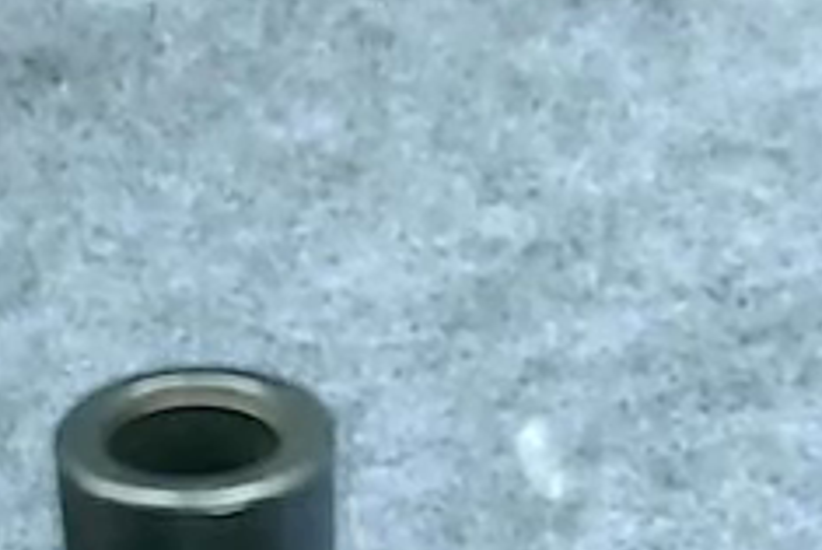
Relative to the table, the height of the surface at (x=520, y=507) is 0.0 cm.
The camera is 17.6 cm above the table.
